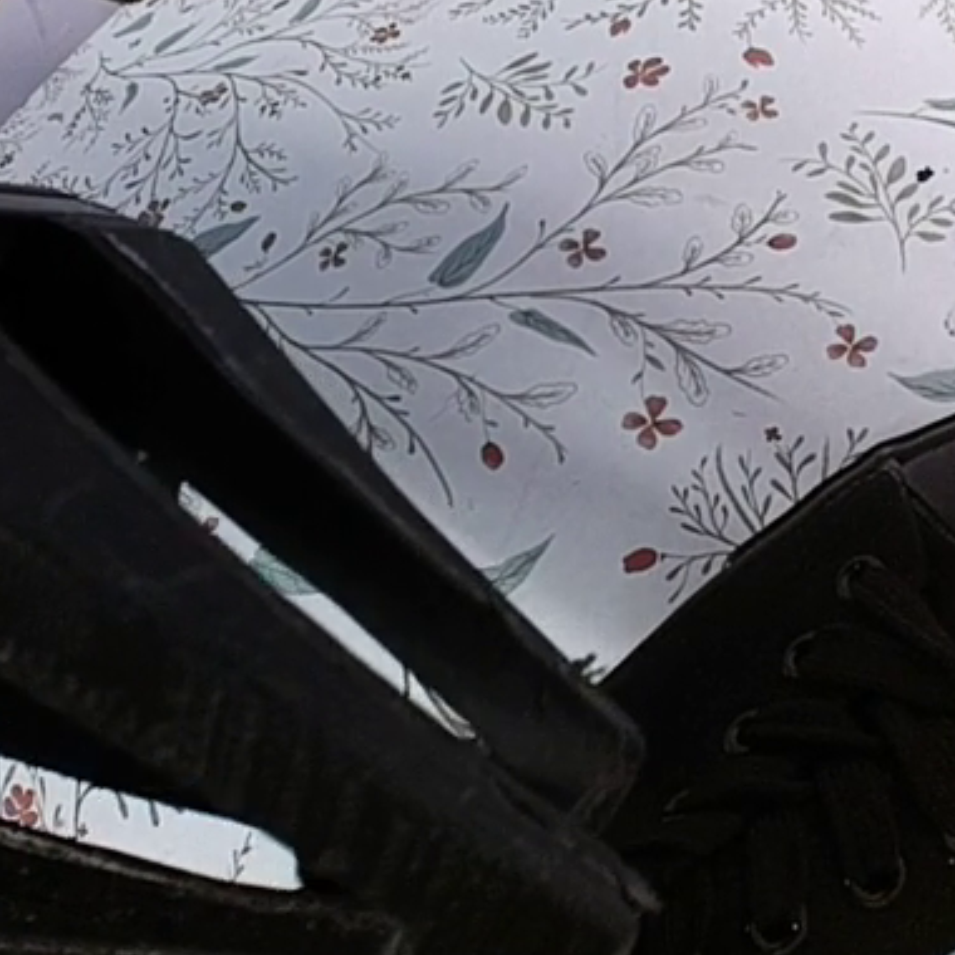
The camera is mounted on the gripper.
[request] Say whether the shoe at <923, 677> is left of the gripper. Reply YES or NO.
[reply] NO
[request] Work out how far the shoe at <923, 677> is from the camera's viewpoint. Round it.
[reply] ~11 centimetres
